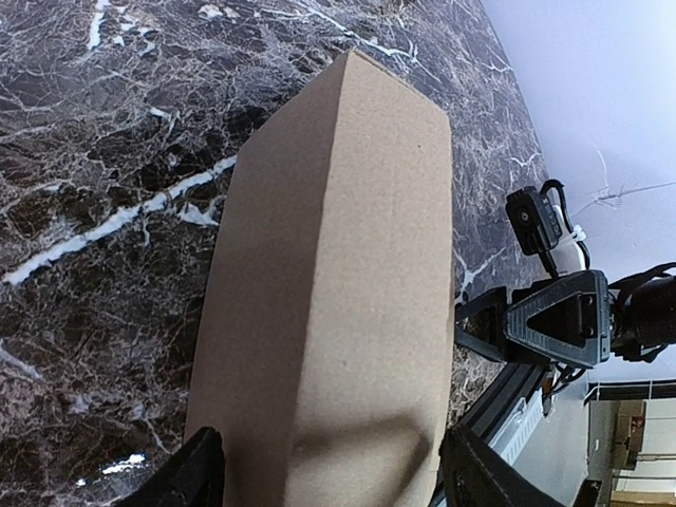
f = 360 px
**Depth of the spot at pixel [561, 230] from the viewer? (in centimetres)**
about 25.2 centimetres

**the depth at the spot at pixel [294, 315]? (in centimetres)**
about 9.0 centimetres

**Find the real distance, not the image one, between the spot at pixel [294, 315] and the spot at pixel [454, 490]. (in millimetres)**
about 66 millimetres

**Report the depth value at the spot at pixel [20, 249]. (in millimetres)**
about 108 millimetres

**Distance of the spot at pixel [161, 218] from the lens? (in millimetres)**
about 150 millimetres

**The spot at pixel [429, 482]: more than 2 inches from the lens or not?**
yes

